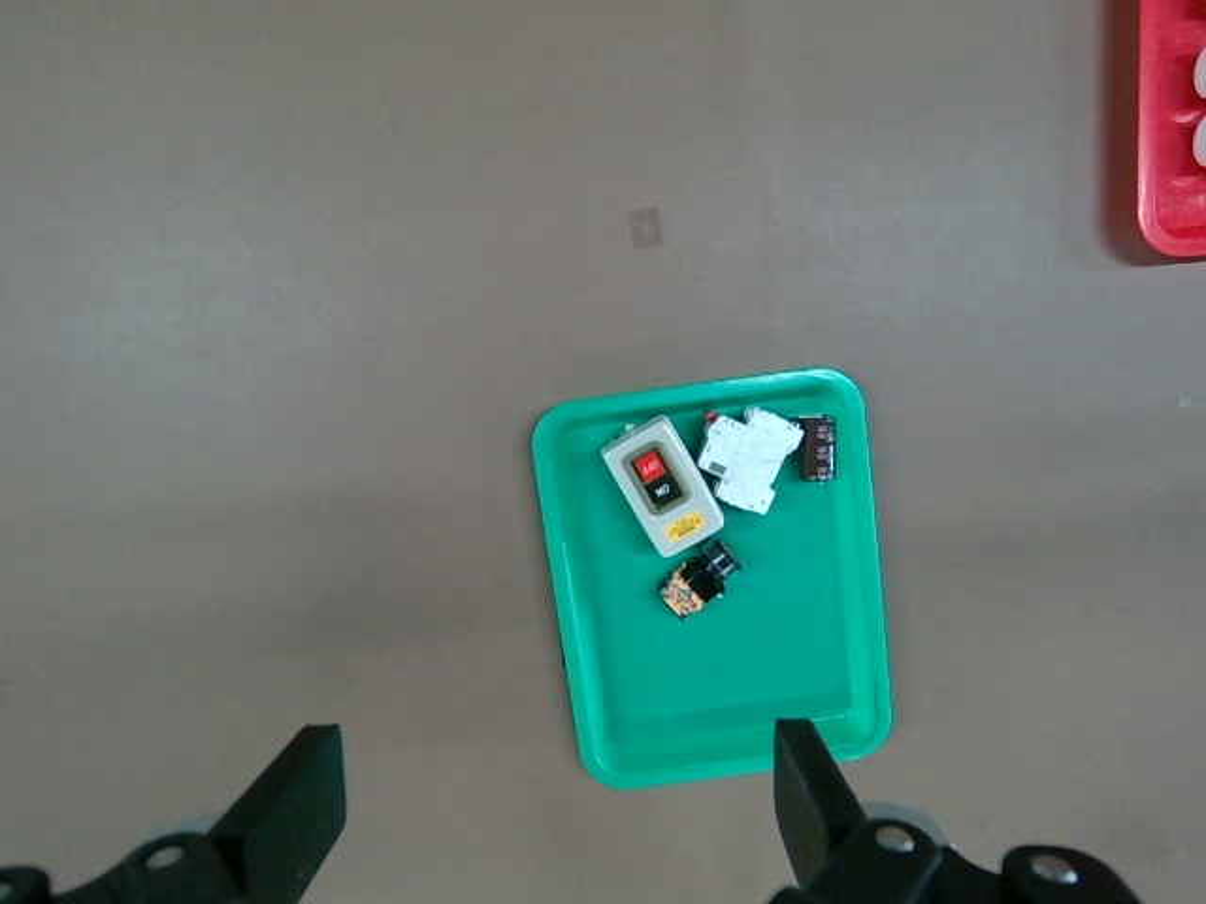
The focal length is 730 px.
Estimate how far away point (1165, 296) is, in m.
0.580
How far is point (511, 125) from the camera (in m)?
0.564
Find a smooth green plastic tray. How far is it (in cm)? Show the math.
Location: (681, 701)
Opposite edges: (692, 384), (743, 772)
Size in the image = sqrt((743 - 692)**2 + (772 - 384)**2) = 391 px
Physical size ~ 32.8 cm
Depth = focal length * physical size / size in the image = 730 * 32.8 / 391 = 61.2 cm
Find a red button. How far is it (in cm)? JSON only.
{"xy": [651, 466], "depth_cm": 55.2}
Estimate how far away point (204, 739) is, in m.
0.640
